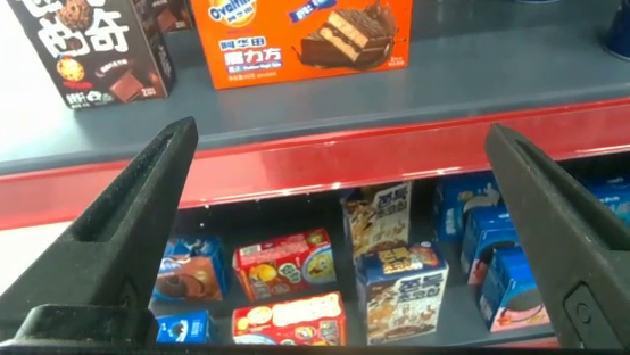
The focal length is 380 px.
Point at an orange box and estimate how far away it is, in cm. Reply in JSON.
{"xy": [303, 11], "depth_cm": 29.9}
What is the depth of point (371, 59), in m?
0.33
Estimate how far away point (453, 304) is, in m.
0.61
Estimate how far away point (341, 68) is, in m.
0.33
